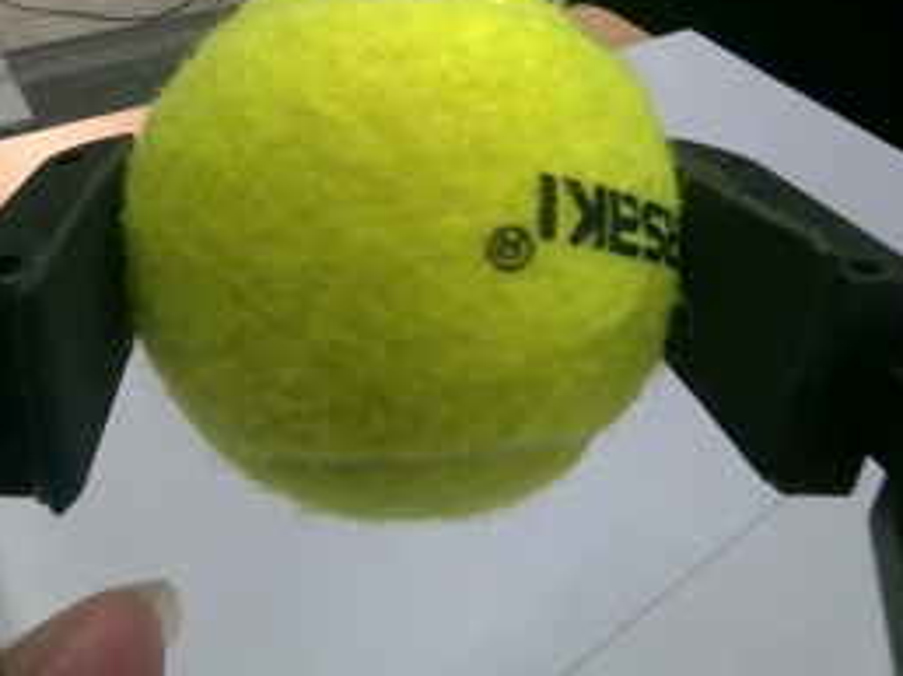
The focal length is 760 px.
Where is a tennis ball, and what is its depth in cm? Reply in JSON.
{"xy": [400, 211], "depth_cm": 7.7}
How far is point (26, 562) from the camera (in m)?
0.26
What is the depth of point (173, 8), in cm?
207.2
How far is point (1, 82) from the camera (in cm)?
162.4
